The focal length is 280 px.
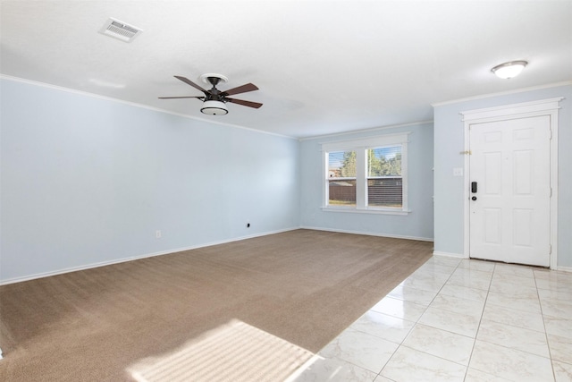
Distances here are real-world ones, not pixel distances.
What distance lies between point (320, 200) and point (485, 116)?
4.07 meters

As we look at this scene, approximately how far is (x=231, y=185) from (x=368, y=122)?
124 inches

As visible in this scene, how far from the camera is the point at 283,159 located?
7230 mm

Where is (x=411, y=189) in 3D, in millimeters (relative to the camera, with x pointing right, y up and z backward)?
(2677, 38, -5980)

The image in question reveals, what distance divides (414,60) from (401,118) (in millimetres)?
2693

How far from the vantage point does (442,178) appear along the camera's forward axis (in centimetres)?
447

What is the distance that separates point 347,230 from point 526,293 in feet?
13.5

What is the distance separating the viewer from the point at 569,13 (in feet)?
7.11

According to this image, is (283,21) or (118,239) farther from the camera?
(118,239)

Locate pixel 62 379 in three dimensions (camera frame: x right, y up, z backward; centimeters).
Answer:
(-135, -114, -169)

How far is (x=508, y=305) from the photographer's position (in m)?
2.63

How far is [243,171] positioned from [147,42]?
375cm

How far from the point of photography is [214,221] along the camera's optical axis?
5.62 meters

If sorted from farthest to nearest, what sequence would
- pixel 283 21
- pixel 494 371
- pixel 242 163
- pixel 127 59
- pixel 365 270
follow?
pixel 242 163 > pixel 365 270 > pixel 127 59 > pixel 283 21 > pixel 494 371

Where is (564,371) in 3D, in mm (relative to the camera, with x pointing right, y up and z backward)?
(1700, -1102, -1713)

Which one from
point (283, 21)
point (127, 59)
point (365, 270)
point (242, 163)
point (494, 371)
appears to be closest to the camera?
point (494, 371)

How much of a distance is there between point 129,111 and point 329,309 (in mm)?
4105

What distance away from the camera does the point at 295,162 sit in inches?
299

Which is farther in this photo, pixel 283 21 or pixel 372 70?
pixel 372 70

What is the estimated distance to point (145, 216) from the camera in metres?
4.59

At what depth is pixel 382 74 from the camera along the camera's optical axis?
3.34 meters

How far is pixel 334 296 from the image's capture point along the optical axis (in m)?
2.92

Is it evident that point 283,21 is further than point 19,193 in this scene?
No
